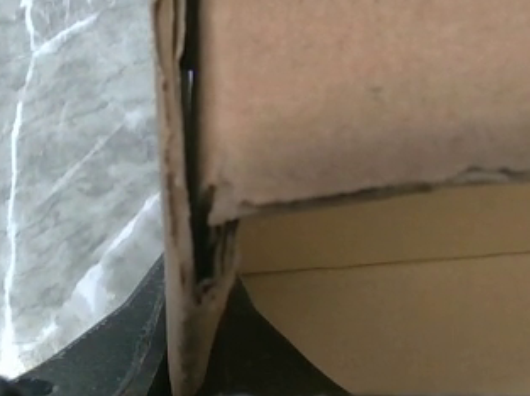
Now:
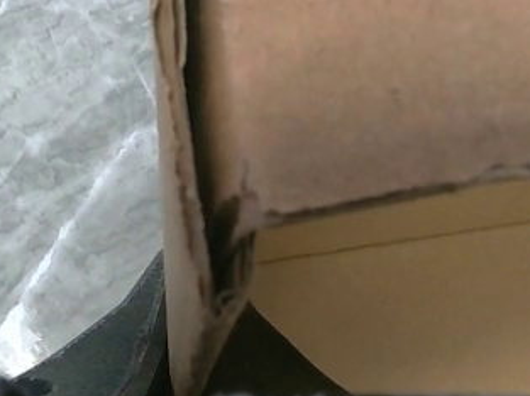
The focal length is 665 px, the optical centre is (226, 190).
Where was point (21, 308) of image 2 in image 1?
[99, 268]
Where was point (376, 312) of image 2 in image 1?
[435, 327]
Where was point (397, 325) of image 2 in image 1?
[453, 343]
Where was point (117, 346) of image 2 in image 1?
on the gripper
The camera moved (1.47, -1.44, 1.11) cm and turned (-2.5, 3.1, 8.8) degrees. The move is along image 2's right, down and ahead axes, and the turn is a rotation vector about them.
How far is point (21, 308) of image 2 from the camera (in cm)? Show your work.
Same point in image 1: (99, 268)
Lens distortion: small
Corrected for the turn = (99, 268) rotated by (2.5, -3.1, -8.8) degrees = (73, 261)
Shift in x = 73 − 21 = 52 px
Pixels from centre = 73 − 226 = -153 px
Depth = (focal length × move right − pixels from centre × move ahead) / shift = (665 × 1.47 − (-153) × 1.11) / 52 = (977.55 − (-169.83)) / 52 = 1147.38 / 52 = 22.1 cm
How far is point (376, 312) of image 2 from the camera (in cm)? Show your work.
Same point in image 1: (435, 327)
Lens distortion: small
Corrected for the turn = (435, 327) rotated by (2.5, -3.1, -8.8) degrees = (411, 265)
Shift in y = 265 − 312 = -47 px
Pixels from centre = 265 − 190 = 75 px
Depth = (focal length × move down − pixels from centre × move ahead) / shift = (665 × (-1.44) − 75 × 1.11) / (-47) = (-957.6 − 83.25) / (-47) = -1040.85 / (-47) = 22.1 cm
